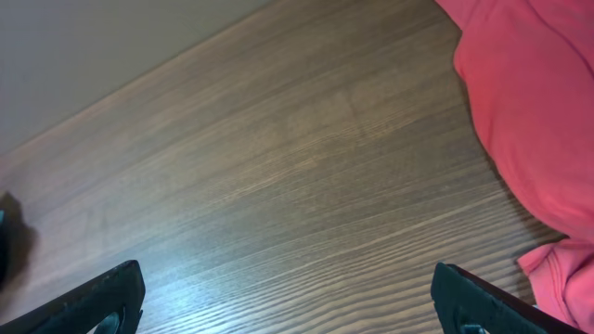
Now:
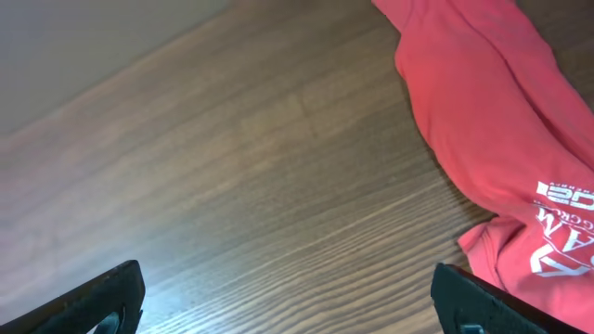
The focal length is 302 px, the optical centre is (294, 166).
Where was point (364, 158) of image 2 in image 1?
[415, 163]
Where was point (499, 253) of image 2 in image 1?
[569, 280]
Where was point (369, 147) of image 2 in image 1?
[421, 151]
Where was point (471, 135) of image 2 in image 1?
[540, 146]
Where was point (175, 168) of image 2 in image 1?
[219, 160]
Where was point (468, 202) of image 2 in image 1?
[532, 219]
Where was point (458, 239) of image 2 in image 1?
[518, 258]
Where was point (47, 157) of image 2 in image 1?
[99, 141]
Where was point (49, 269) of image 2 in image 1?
[99, 248]
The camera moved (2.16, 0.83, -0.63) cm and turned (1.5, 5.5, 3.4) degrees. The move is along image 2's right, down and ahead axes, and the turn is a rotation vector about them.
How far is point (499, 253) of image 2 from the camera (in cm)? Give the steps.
Match in image 1: (569, 280)
Lens distortion: small
Corrected for the turn = (569, 280) rotated by (-1.5, -5.5, -3.4) degrees = (528, 265)
Disparity in x = 528 - 499 = 29 px
Pixels from centre = 528 - 294 = 234 px
Depth = (focal length * move right - pixels from centre * move ahead) / disparity = (302 * 2.16 - 234 * (-0.63)) / 29 = (652.32 - (-147.42)) / 29 = 799.74 / 29 = 27.6 cm
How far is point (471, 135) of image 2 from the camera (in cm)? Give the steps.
Match in image 1: (540, 146)
Lens distortion: small
Corrected for the turn = (540, 146) rotated by (-1.5, -5.5, -3.4) degrees = (494, 142)
Disparity in x = 494 - 471 = 23 px
Pixels from centre = 494 - 294 = 200 px
Depth = (focal length * move right - pixels from centre * move ahead) / disparity = (302 * 2.16 - 200 * (-0.63)) / 23 = (652.32 - (-126)) / 23 = 778.32 / 23 = 33.8 cm
